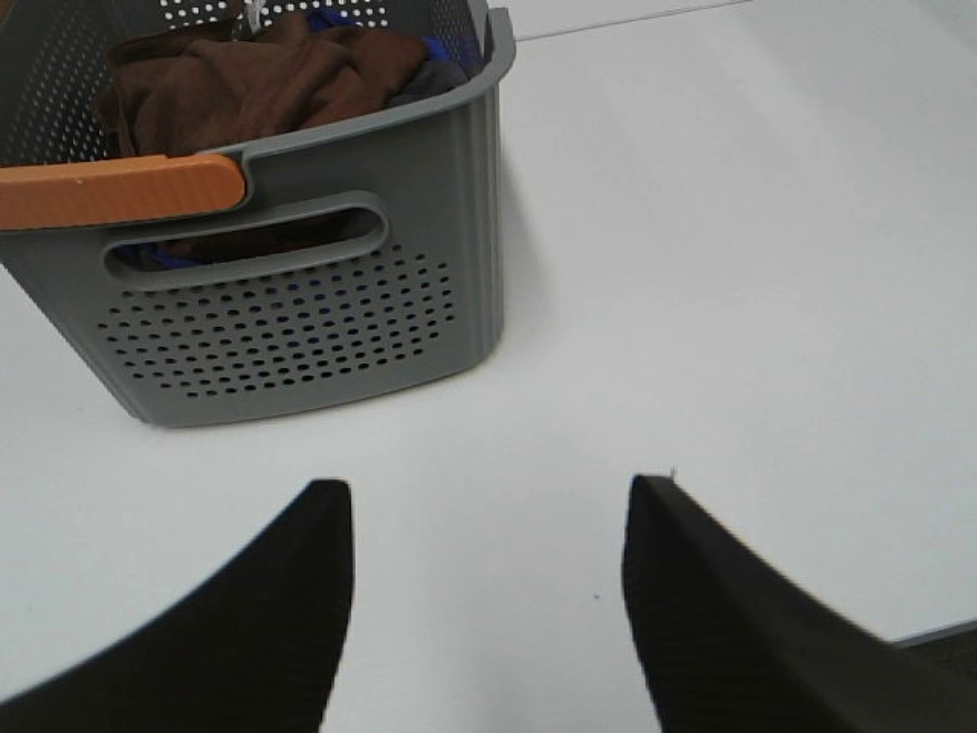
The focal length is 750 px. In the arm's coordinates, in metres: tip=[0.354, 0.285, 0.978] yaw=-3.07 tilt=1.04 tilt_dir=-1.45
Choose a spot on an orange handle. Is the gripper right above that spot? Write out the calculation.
Orange handle: pixel (124, 188)
Where the gripper would land: below the image
Offset right in the image ~ -0.143 m
Offset up in the image ~ 0.175 m
Image right, in the arm's axes = (cos(yaw), sin(yaw)) = (cos(-3.07), sin(-3.07)) = (-0.997, -0.072)
Image up, in the arm's axes = (-sin(yaw), cos(yaw)) = (0.072, -0.997)
Move = offset right * image right + offset up * image up = -0.143 * (-0.997, -0.072) + 0.175 * (0.072, -0.997) = (0.155, -0.164) m
Goal = tip + move = (0.354, 0.285) + (0.155, -0.164) = (0.509, 0.121) m
Length of the move = sqrt(0.155**2 + (-0.164)**2) = 0.226 m
Lined up (within 0.02 m)? 0.226 >= 0.02, so no
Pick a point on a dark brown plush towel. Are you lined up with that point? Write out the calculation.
Dark brown plush towel: pixel (260, 75)
Where the gripper would land: below the image
Offset right in the image ~ -0.134 m
Offset up in the image ~ 0.326 m
Image right, in the arm's axes = (cos(yaw), sin(yaw)) = (cos(-3.07), sin(-3.07)) = (-0.997, -0.072)
Image up, in the arm's axes = (-sin(yaw), cos(yaw)) = (0.072, -0.997)
Move = offset right * image right + offset up * image up = -0.134 * (-0.997, -0.072) + 0.326 * (0.072, -0.997) = (0.157, -0.315) m
Goal = tip + move = (0.354, 0.285) + (0.157, -0.315) = (0.511, -0.030) m
Length of the move = sqrt(0.157**2 + (-0.315)**2) = 0.352 m
Lined up (within 0.02 m)? 0.352 >= 0.02, so no
